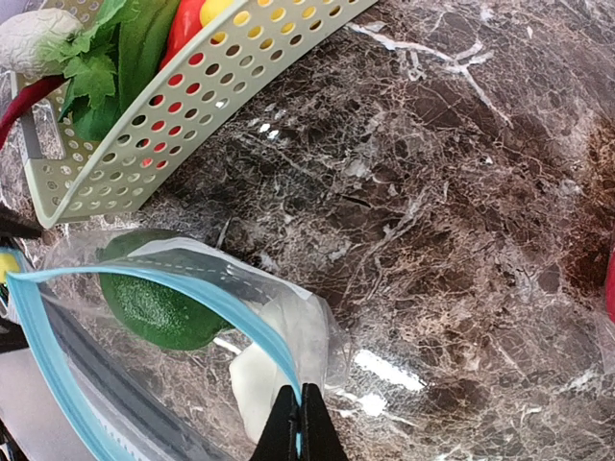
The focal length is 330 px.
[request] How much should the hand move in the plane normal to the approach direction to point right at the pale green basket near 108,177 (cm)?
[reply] left 11.6 centimetres / up 4.1 centimetres
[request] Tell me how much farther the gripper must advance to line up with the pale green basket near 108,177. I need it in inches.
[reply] ~4.3 inches
